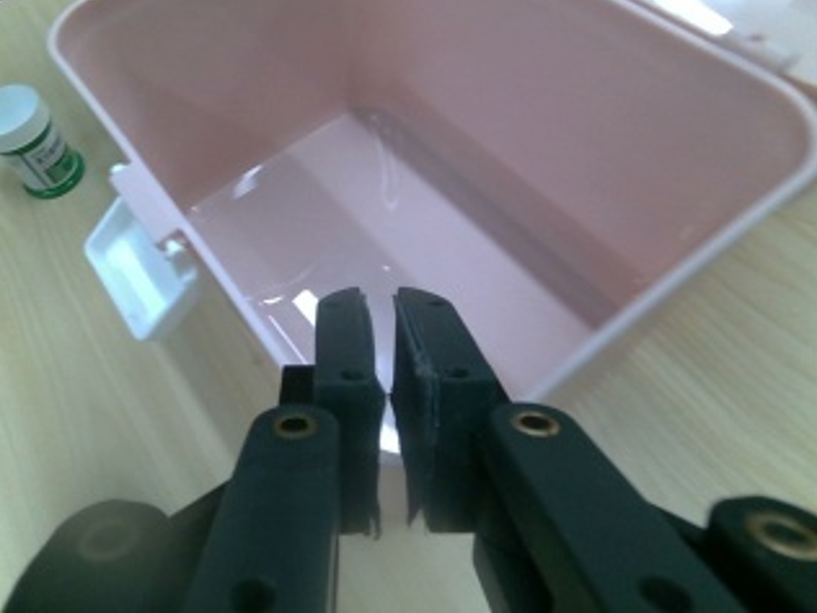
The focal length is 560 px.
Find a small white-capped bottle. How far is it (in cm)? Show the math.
Pixel: (9, 120)
Endpoints: (7, 162), (50, 121)
Apparent size = sqrt((50 - 7)^2 + (162 - 121)^2) = 59 px
True size: about 3.3 cm
Depth = focal length * true size / apparent size = 560 * 3.3 / 59 = 31.3 cm
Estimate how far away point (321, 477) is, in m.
0.062
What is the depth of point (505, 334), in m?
0.262
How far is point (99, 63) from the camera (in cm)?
23.1
